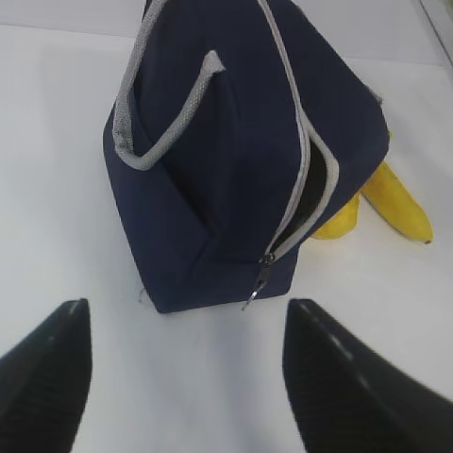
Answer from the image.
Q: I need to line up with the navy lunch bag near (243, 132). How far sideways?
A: Right: 3 centimeters.
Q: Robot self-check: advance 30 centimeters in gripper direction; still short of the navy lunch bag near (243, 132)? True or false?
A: False.
